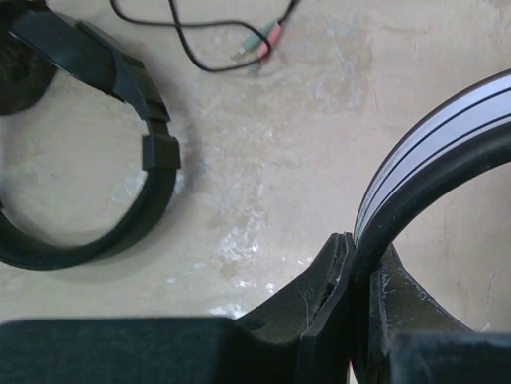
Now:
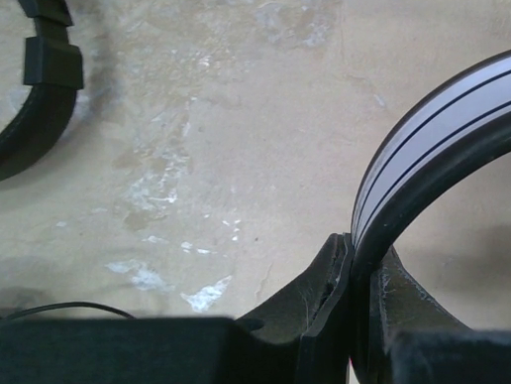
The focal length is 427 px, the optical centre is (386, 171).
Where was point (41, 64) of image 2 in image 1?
[153, 153]
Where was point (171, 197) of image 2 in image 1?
[254, 247]
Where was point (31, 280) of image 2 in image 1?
hidden
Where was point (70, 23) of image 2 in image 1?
[169, 119]
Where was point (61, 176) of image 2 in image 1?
[168, 241]
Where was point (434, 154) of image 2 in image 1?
moved
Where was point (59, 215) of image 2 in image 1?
[169, 273]
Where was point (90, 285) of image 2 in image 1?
hidden
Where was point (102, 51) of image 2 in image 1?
[190, 138]
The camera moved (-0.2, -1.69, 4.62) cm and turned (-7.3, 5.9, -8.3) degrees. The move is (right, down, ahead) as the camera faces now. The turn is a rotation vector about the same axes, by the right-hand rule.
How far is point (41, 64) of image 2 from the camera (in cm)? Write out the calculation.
In image 1: (153, 153)
Lens distortion: too large to triangulate
Depth ≈ 21.7 cm
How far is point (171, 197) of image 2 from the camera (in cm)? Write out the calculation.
In image 1: (254, 247)
Lens distortion: small
With the camera's turn undone = (254, 247) rotated by (7.3, -5.9, 8.3) degrees = (200, 170)
Shift in x = 200 - 171 = 29 px
Pixels from centre = 200 - 386 = -186 px
Depth = (focal length × move right - pixels from centre × move ahead) / shift = (427 × (-0.2) - (-186) × 4.62) / 29 = (-85.4 - (-859.32)) / 29 = 773.92 / 29 = 26.7 cm
